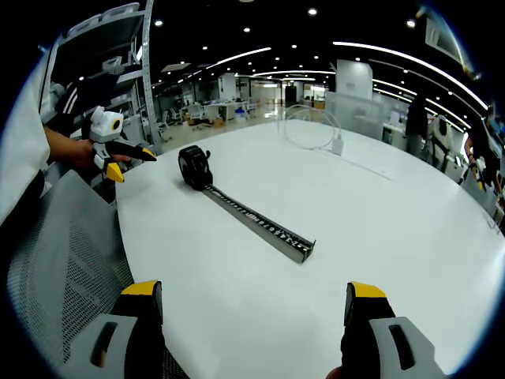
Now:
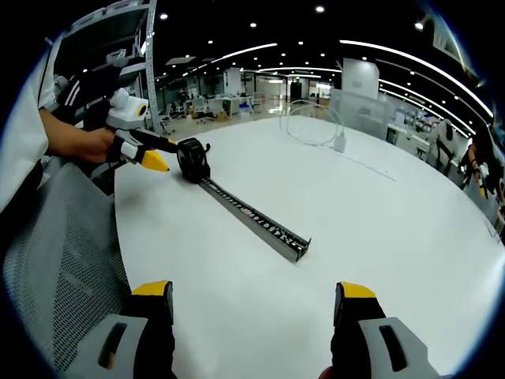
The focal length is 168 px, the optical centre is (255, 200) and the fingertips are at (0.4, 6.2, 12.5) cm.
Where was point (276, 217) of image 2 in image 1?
[280, 220]
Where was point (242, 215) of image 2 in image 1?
[247, 220]
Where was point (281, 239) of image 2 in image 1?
[287, 242]
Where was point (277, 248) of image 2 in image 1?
[283, 250]
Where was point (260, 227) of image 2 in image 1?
[266, 231]
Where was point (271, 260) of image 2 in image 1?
[275, 262]
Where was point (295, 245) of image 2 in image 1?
[301, 247]
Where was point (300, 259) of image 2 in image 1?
[305, 260]
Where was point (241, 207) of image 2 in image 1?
[246, 212]
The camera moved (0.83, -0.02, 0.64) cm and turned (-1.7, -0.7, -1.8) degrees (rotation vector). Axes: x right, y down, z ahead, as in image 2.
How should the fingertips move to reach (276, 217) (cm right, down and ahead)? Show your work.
Same point in image 1: (280, 220)
Lens distortion: small
Corrected for the turn = (280, 220) rotated by (1.7, 0.7, 1.8) degrees = (281, 216)
Disparity in x = 281 - 276 = 5 px, too small to triangulate
Estimated depth ≈ 24.4 cm
Right of the camera ≈ 3.2 cm
Down from the camera ≈ 2.5 cm
Offset = (right, down, depth) - fingertips = (3.2, 2.5, 24.4) - (0.4, 6.2, 12.5) = (2.8, -3.7, 11.9) cm
If I closed now, would that point be between the fingertips? no
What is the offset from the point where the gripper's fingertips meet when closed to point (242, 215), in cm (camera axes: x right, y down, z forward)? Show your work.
Same point in image 1: (247, 220)
Lens distortion: small
Corrected for the turn = (247, 220) rotated by (1.7, 0.7, 1.8) degrees = (249, 215)
Disparity in x = 249 - 242 = 7 px, too small to triangulate
Estimated depth ≈ 24.3 cm
Right of the camera = (x - centre x) * depth / focal length = (242 - 255) * 24.3 / 168 = -1.9 cm
Down from the camera = (y - centre y) * depth / focal length = (215 - 200) * 24.3 / 168 = 2.2 cm
Offset = (right, down, depth) - fingertips = (-1.9, 2.2, 24.3) - (0.4, 6.2, 12.5) = (-2.3, -4.0, 11.8) cm
If I closed now, would that point be between the fingertips? no
